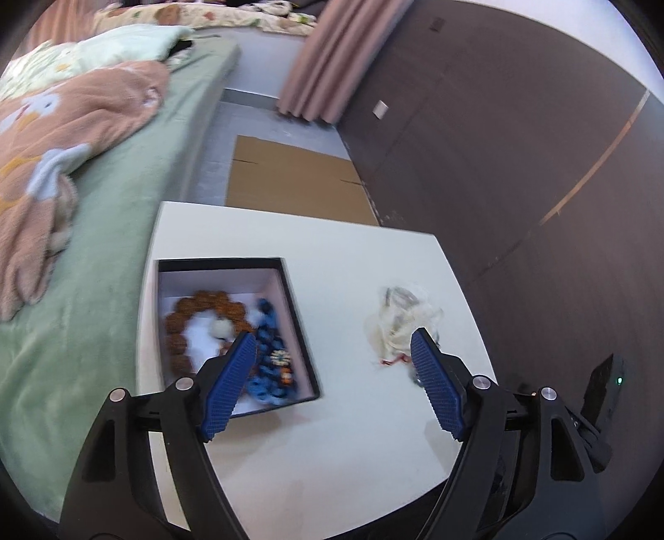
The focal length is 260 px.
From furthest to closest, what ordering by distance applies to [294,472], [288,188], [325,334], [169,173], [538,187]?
1. [288,188]
2. [538,187]
3. [169,173]
4. [325,334]
5. [294,472]

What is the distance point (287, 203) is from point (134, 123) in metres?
0.74

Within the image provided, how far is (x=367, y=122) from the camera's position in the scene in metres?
1.31

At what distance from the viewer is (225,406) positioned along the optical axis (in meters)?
0.07

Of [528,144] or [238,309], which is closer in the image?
[238,309]

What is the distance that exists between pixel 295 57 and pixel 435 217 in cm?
131.6

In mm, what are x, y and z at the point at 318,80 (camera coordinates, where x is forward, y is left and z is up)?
(1255, 80, 1128)

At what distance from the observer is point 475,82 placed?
26.25 inches

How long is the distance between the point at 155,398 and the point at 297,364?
13.1 cm

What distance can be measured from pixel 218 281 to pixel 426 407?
25.8 cm

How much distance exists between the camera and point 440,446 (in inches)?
8.69

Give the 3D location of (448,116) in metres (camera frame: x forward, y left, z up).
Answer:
(0.808, -0.462, 0.591)

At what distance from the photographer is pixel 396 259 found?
0.37m

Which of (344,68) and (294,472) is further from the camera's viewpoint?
(344,68)

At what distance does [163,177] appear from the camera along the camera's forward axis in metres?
0.29

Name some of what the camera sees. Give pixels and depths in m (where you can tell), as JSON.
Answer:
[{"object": "green sheet", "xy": [124, 216], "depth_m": 0.220}, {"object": "black box", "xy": [279, 289], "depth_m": 0.210}, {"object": "dark wardrobe wall", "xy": [518, 145], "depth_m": 0.563}, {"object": "pink blanket", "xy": [50, 174]}, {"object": "brown bead bracelet", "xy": [195, 315]}, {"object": "white table", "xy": [340, 440], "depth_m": 0.194}]

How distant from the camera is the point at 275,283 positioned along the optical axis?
21.4 centimetres

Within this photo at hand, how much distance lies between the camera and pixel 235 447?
15.6cm
